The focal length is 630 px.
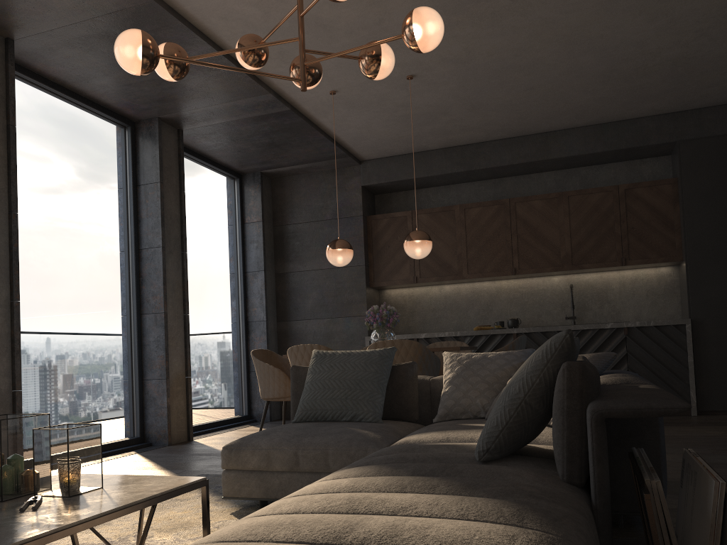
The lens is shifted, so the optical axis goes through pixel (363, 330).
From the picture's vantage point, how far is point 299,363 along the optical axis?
464 centimetres

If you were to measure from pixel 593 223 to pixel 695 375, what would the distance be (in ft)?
6.11

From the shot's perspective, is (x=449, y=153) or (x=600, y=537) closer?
(x=600, y=537)

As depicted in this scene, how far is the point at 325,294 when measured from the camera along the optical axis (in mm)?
7587

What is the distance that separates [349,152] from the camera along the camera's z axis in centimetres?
714

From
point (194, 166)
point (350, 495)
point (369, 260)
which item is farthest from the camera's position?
point (369, 260)

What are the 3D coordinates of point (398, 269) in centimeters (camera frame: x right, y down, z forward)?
(42, -72, 743)

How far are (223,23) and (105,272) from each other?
2.34m

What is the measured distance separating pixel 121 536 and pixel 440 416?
1615 millimetres

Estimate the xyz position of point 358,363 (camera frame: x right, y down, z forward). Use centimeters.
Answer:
(-3, 19, 349)

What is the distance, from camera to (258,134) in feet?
20.7

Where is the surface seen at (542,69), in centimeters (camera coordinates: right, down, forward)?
(150, -218, 525)

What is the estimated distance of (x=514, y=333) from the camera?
6.71 meters

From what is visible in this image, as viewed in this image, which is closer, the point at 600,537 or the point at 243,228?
the point at 600,537

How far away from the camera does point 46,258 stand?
4838 mm

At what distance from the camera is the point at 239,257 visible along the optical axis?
7.55 metres

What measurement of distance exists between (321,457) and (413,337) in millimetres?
4328

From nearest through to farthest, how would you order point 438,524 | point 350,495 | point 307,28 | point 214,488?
1. point 438,524
2. point 350,495
3. point 214,488
4. point 307,28

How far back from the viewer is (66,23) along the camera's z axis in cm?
414

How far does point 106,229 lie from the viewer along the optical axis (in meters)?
5.47

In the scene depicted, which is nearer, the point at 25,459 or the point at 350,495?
the point at 350,495

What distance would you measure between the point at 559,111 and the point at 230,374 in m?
4.50

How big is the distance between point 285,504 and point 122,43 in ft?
7.10
